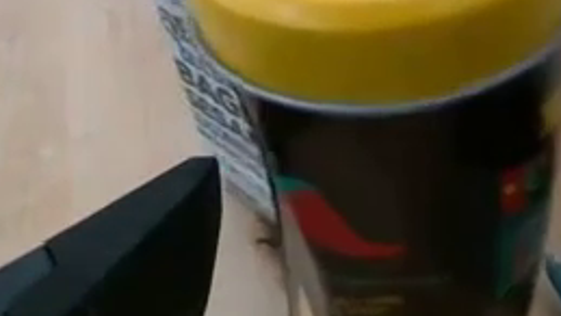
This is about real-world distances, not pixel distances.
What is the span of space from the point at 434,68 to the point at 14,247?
0.494 ft

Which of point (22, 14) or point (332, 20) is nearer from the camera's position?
point (332, 20)

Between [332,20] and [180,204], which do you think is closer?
[332,20]

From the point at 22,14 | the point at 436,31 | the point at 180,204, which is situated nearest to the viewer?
the point at 436,31

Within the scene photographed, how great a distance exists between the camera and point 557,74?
0.266 feet

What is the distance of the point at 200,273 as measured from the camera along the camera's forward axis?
97 mm

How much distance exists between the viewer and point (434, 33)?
0.220 feet

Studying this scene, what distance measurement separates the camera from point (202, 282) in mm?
99

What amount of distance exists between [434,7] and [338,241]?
39mm

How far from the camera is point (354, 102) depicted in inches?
2.87

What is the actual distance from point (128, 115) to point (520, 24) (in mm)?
164

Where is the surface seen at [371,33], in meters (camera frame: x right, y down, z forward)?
(0.009, -0.012, 0.067)

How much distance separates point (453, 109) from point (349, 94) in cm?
1.2

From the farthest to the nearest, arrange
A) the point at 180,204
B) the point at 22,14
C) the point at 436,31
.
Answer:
the point at 22,14, the point at 180,204, the point at 436,31

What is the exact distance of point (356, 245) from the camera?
94 mm

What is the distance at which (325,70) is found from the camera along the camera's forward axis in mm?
71

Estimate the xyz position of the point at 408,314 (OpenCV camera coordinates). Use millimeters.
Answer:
(19, 23, 106)

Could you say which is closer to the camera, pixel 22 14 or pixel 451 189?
pixel 451 189

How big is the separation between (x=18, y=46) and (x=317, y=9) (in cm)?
20.5

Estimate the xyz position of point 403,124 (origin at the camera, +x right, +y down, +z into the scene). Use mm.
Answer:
(13, -4, 75)

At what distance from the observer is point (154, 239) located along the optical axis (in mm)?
81

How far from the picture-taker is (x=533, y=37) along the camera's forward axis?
71 millimetres
